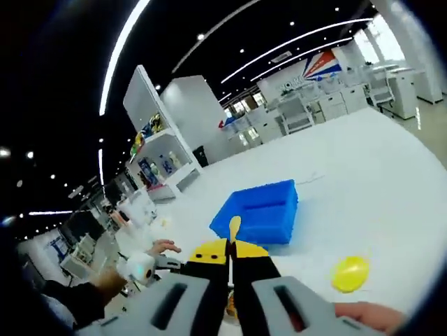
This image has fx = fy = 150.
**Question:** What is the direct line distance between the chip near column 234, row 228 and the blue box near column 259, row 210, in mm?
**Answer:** I'd say 369 millimetres.

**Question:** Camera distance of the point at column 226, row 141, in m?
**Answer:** About 3.135 metres from the camera.

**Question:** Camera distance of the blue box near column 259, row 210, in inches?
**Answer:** Its depth is about 18.6 inches.

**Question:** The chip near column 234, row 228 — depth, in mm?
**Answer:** About 125 millimetres.

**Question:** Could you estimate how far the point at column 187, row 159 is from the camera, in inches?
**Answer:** Looks like 52.7 inches.

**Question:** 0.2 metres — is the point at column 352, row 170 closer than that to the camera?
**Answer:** no

